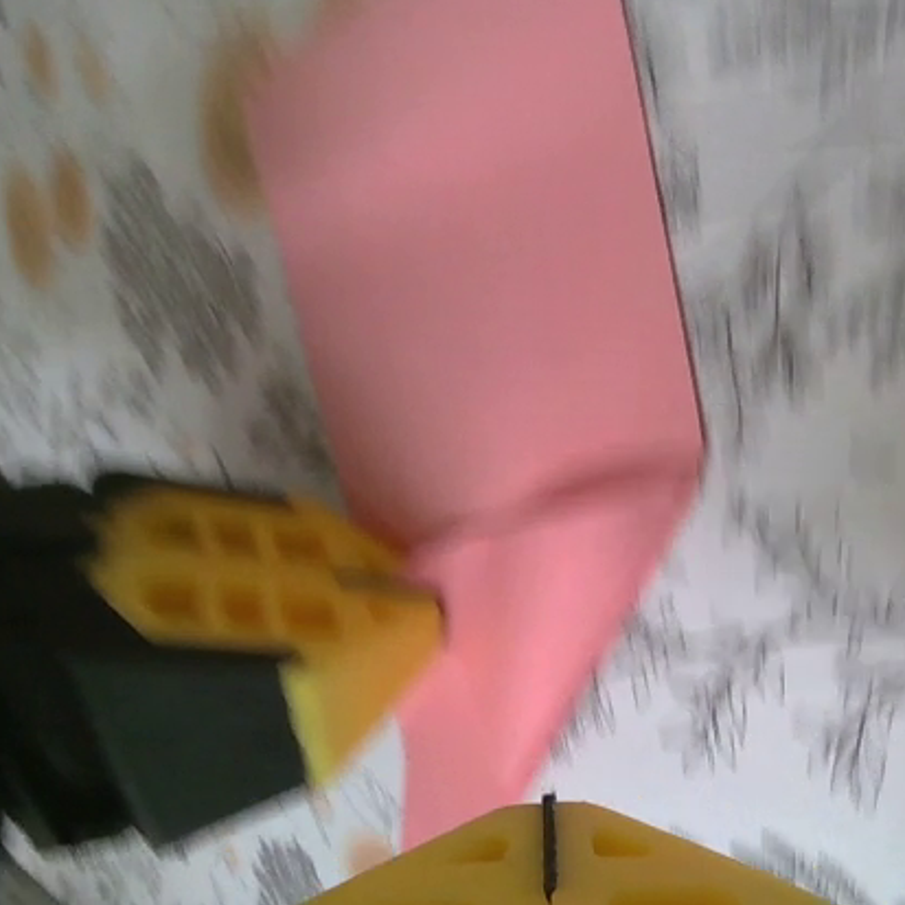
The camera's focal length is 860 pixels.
What's the camera's distance to the pink paper @ <452, 145>?
~0.150 meters

left/right distance from the fingertips to the pink paper @ <452, 145>
0.016 meters left

Give the up/down error between the gripper's forward axis and the pink paper @ <452, 145>, measured in the wrist camera view.
0.068 meters up

